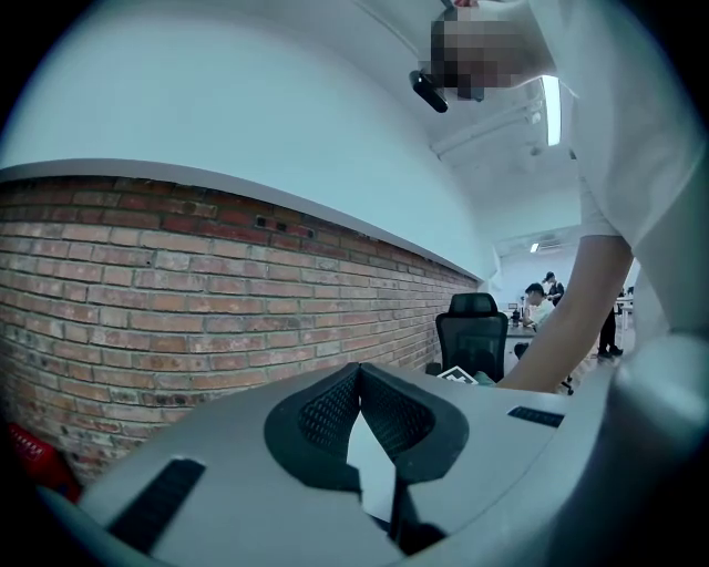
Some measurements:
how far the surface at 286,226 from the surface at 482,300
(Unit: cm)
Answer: 124.6
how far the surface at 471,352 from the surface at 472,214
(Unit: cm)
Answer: 242.9
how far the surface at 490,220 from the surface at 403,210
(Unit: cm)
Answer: 283.1
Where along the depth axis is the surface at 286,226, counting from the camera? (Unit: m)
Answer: 0.574
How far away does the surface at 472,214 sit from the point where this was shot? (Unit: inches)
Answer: 91.7
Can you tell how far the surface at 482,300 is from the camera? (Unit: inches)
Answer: 38.8
